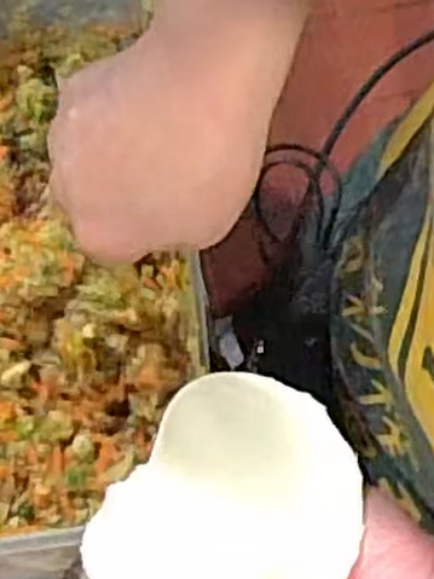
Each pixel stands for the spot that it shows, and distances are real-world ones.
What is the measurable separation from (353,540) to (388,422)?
5.4 centimetres

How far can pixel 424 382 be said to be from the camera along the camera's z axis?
1.016 ft

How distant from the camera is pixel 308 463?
39.1cm

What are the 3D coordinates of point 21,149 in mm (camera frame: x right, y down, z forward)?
(-104, -74, 484)

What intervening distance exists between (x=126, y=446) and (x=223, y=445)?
0.241ft

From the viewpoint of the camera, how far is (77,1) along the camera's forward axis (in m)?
0.498

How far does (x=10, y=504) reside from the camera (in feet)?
1.389

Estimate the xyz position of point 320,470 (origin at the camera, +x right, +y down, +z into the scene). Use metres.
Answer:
(0.044, 0.077, 0.392)

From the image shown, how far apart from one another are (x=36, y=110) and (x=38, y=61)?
37mm

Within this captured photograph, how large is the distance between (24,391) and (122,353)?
0.256 ft

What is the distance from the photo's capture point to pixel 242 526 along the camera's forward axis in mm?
368

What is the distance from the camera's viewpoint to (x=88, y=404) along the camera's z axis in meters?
0.445

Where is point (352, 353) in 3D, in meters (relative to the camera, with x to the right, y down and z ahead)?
(0.061, 0.029, 0.425)

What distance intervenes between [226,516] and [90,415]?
107mm

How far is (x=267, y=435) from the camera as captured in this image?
386mm

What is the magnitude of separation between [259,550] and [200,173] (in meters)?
0.153

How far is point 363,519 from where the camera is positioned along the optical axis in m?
0.389

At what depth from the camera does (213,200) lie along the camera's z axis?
1.146 ft
